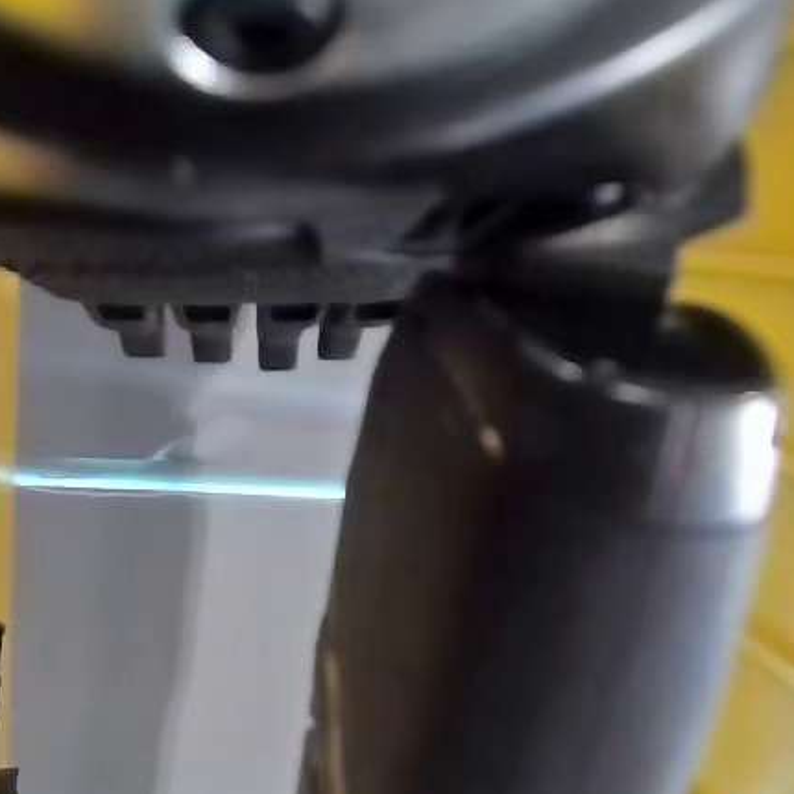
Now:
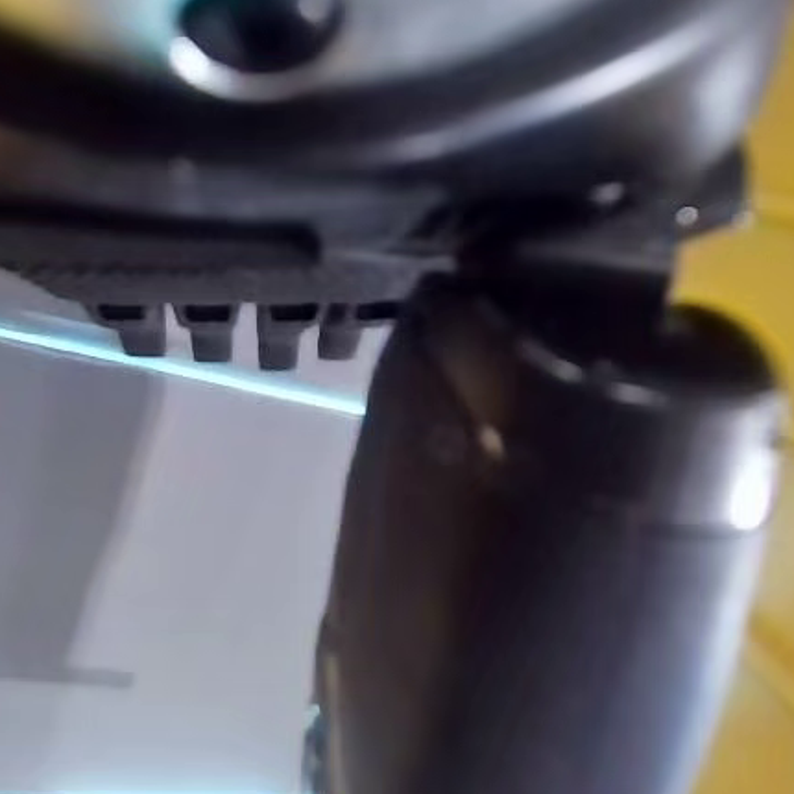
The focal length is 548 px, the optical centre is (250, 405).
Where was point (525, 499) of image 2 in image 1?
on the gripper
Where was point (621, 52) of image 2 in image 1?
moved
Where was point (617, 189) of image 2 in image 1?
on the gripper
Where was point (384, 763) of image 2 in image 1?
on the gripper
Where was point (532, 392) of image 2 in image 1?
on the gripper
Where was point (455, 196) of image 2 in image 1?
on the gripper
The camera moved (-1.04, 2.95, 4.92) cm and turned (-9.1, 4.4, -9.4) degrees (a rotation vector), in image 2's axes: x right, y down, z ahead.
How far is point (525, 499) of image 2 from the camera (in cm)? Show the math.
In image 1: it moves with the camera, so can't triangulate
Depth ≈ 4.8 cm
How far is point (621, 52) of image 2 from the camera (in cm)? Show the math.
In image 1: it moved, so can't triangulate
Depth ≈ 4.2 cm
